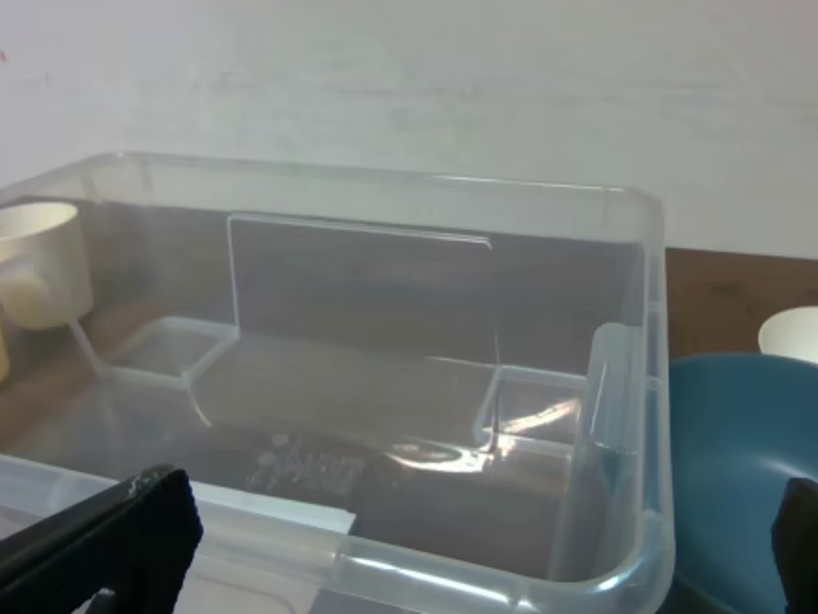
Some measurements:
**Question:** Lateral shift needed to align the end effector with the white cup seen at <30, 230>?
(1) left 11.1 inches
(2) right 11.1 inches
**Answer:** 1

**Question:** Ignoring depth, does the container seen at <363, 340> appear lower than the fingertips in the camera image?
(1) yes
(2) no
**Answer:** 2

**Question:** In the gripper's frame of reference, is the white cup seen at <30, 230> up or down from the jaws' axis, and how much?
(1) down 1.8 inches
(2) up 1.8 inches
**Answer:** 1

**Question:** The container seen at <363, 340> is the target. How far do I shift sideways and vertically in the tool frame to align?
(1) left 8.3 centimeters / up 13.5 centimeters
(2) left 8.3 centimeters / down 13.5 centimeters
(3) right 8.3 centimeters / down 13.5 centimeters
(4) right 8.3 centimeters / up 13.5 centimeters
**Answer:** 2

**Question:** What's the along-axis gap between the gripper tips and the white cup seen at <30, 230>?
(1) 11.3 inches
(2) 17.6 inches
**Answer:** 1

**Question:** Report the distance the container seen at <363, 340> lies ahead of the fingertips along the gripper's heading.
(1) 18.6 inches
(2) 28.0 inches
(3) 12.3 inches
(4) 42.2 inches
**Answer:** 3

